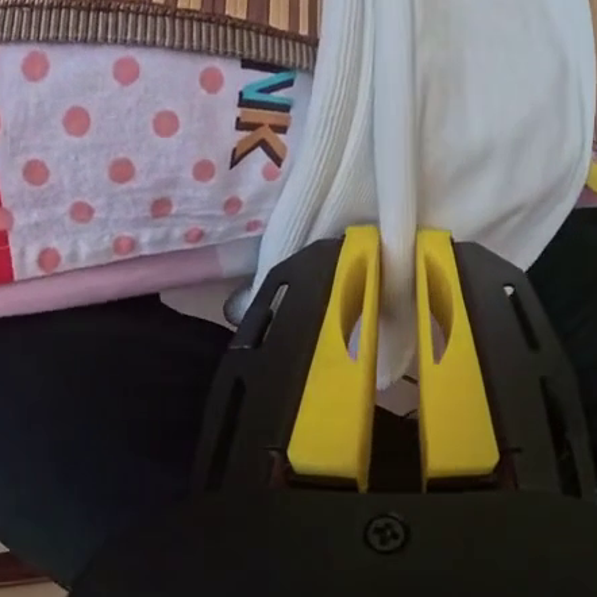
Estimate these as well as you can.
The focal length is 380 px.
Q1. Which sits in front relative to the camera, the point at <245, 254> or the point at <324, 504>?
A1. The point at <324, 504> is in front.

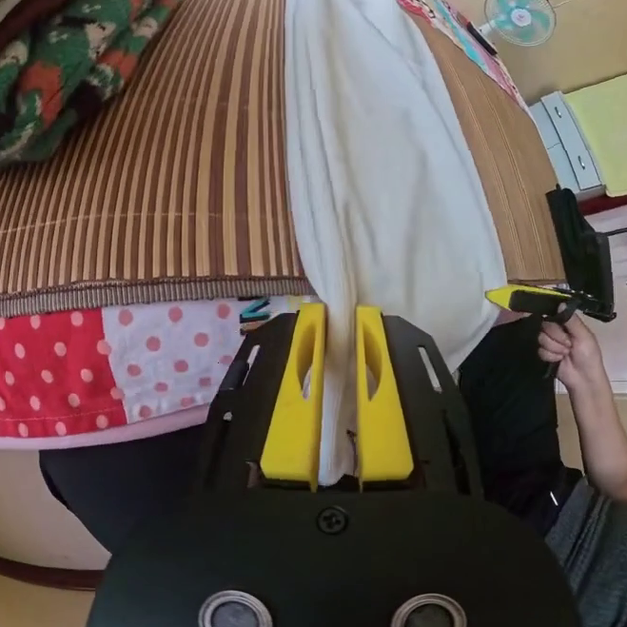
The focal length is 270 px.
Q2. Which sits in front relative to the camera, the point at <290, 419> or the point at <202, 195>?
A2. The point at <290, 419> is in front.

